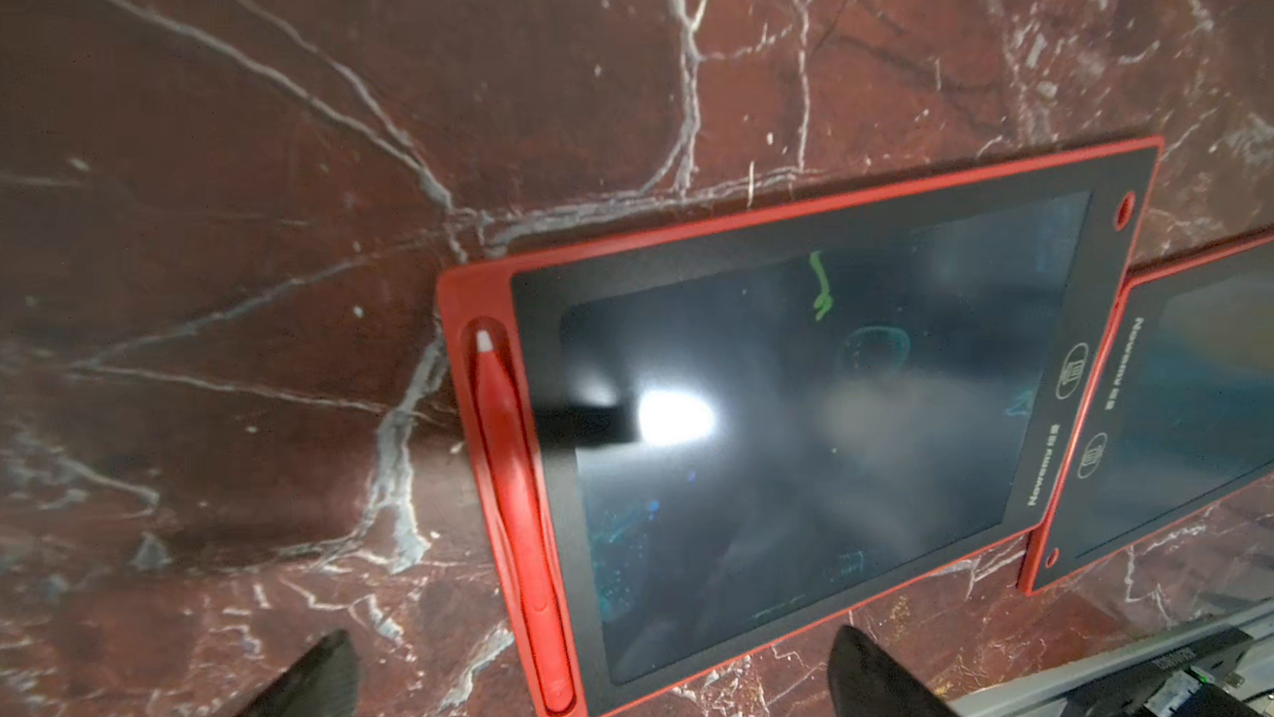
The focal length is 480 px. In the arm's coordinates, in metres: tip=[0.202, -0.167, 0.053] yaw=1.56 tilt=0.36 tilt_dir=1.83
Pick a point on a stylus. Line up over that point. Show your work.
Stylus: pixel (496, 395)
Where the gripper would land: (546, 533)
Offset right in the picture ~ -0.010 m
Offset up in the picture ~ 0.039 m
Picture right, in the arm's axes = (cos(yaw), sin(yaw)) = (cos(1.56), sin(1.56)) = (0.011, 1.000)
Picture up, in the arm's axes = (-sin(yaw), cos(yaw)) = (-1.000, 0.011)
Move = offset right * picture right + offset up * picture up = -0.010 * (0.011, 1.000) + 0.039 * (-1.000, 0.011) = (-0.039, -0.010) m
New position = tip + move = (0.202, -0.167) + (-0.039, -0.010) = (0.163, -0.177) m
Length of the move = sqrt((-0.039)**2 + (-0.010)**2) = 0.040 m
Lined up to begin with (within 0.02 m)? 0.040 >= 0.02, so no
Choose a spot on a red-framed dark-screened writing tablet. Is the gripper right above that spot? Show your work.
Red-framed dark-screened writing tablet: pixel (770, 404)
Where the gripper would land: (546, 533)
Offset right in the picture ~ 0.066 m
Offset up in the picture ~ 0.026 m
Picture right, in the arm's axes = (cos(yaw), sin(yaw)) = (cos(1.56), sin(1.56)) = (0.011, 1.000)
Picture up, in the arm's axes = (-sin(yaw), cos(yaw)) = (-1.000, 0.011)
Move = offset right * picture right + offset up * picture up = 0.066 * (0.011, 1.000) + 0.026 * (-1.000, 0.011) = (-0.025, 0.066) m
New position = tip + move = (0.202, -0.167) + (-0.025, 0.066) = (0.177, -0.101) m
Length of the move = sqrt((-0.025)**2 + 0.066**2) = 0.071 m
Lined up (within 0.02 m)? 0.071 >= 0.02, so no
